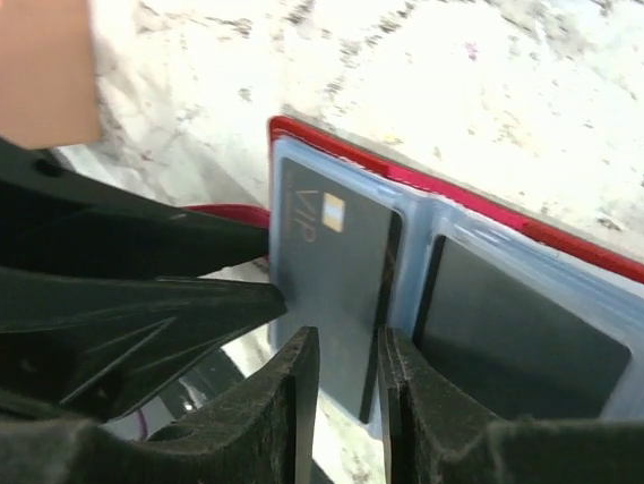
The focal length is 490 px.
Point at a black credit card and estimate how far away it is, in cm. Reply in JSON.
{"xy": [514, 348], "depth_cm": 11.7}
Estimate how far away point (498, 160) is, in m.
0.12
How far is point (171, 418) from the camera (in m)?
0.38
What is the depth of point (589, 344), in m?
0.10
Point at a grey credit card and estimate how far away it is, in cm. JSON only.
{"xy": [340, 231], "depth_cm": 15.4}
